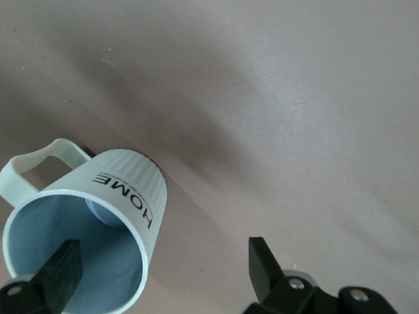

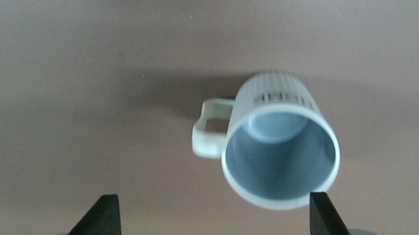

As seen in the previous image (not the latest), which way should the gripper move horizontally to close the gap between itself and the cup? left
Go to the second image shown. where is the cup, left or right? right
